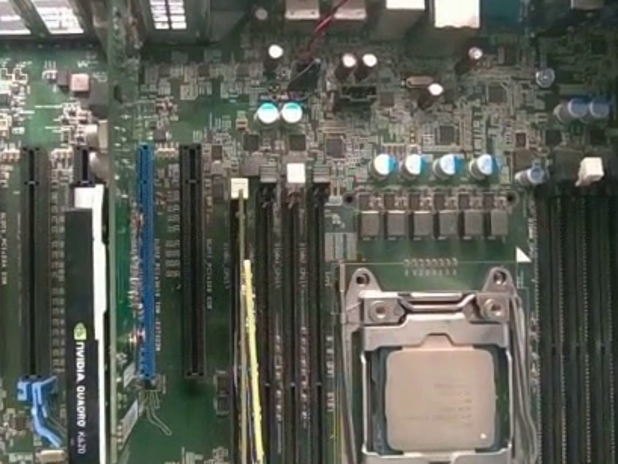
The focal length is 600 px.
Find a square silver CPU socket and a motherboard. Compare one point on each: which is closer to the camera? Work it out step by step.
Square silver CPU socket: pixel (441, 386), depth ≈ 23.4 cm
Motherboard: pixel (74, 213), depth ≈ 16.8 cm
Compare the depths: 16.8 < 23.4
Answer: motherboard
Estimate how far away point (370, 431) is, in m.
0.236
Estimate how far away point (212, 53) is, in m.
0.241
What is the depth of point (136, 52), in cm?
21.5
